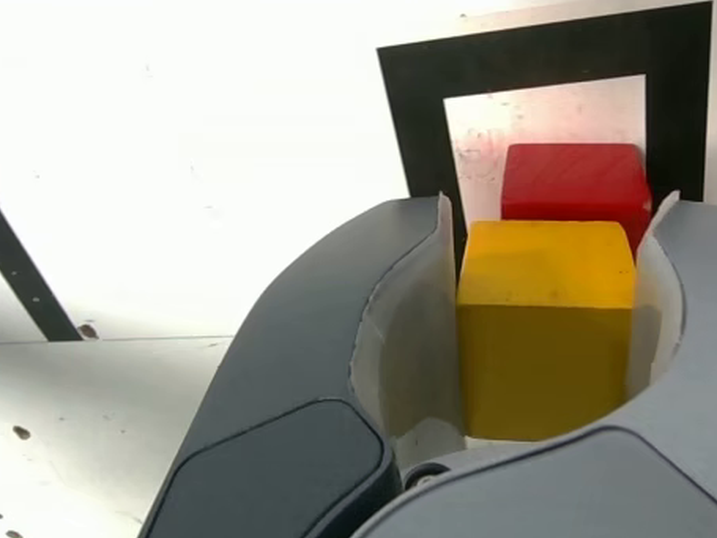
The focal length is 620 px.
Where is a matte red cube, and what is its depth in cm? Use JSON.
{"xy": [555, 180], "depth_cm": 17.6}
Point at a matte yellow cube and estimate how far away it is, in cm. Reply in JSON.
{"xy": [544, 305], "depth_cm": 12.3}
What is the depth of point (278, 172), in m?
0.22
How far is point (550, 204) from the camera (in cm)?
16.6
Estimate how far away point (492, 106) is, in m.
0.19
